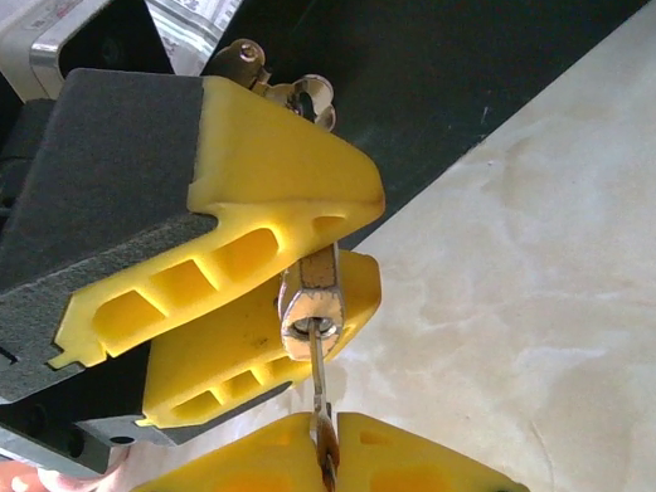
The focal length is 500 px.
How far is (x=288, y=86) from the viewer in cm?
13.8

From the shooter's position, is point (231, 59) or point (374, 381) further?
point (374, 381)

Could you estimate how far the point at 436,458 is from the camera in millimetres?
72

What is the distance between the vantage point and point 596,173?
121 mm

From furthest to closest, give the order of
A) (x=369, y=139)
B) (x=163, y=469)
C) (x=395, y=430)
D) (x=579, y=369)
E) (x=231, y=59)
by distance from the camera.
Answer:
1. (x=163, y=469)
2. (x=369, y=139)
3. (x=231, y=59)
4. (x=579, y=369)
5. (x=395, y=430)

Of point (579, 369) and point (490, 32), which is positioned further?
point (490, 32)

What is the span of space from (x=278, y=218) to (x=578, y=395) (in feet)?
0.242

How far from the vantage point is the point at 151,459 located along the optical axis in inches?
12.78

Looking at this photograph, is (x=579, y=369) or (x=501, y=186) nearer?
(x=579, y=369)

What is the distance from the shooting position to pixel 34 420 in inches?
3.97

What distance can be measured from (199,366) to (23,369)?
0.039 metres

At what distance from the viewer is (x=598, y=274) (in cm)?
11.1

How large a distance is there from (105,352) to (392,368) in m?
0.095

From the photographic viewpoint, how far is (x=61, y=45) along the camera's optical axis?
0.418 feet

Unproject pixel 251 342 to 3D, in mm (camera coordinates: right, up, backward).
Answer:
(-18, -22, -114)

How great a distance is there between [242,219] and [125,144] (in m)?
0.026

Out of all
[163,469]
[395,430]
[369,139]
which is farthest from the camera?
[163,469]

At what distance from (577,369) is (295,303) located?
0.063 m

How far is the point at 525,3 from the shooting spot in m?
0.126

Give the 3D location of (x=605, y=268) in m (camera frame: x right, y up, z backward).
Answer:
(0.061, -0.005, -0.110)

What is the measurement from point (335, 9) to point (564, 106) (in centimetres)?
6.8

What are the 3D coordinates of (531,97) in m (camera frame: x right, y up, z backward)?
(0.061, 0.045, -0.150)

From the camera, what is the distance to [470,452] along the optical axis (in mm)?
121
